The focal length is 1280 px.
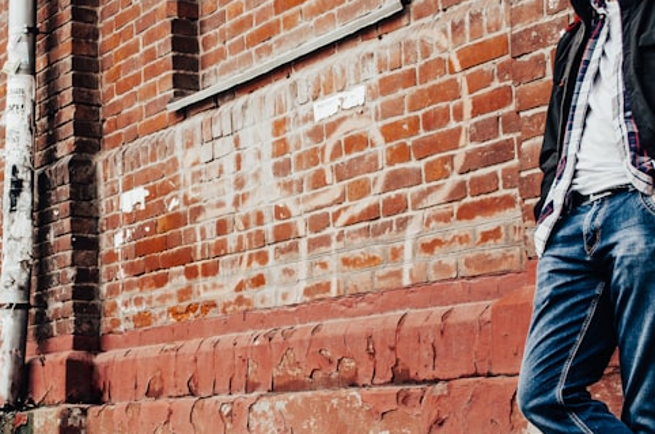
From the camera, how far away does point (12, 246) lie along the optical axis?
654 centimetres

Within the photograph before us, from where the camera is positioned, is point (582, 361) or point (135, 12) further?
point (135, 12)

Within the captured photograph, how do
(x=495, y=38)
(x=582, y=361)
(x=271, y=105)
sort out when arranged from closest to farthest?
(x=582, y=361)
(x=495, y=38)
(x=271, y=105)

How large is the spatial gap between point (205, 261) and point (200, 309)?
211mm

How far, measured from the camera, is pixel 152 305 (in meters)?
5.95

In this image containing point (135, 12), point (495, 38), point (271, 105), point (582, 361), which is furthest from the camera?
point (135, 12)

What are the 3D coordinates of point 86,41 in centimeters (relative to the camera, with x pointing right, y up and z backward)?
(-124, 90, -659)

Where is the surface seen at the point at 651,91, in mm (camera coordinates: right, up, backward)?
(804, 310, -3241)

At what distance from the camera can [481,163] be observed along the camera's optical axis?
169 inches

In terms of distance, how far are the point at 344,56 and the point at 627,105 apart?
1.84 metres

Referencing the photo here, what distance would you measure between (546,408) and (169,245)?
287cm

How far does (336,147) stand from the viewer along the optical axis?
4.93 meters

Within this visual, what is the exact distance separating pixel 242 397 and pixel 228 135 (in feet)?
3.86

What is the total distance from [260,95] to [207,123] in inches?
16.3

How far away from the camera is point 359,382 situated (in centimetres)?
456

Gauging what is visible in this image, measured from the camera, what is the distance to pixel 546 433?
336 centimetres

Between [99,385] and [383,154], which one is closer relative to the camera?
[383,154]

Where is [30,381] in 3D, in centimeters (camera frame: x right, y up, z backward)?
(-151, -84, -645)

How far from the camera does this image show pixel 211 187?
5612 millimetres

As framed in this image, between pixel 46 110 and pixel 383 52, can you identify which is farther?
pixel 46 110

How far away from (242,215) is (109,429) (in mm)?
1252

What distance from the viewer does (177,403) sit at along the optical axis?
5431mm

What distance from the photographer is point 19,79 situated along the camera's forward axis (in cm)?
668
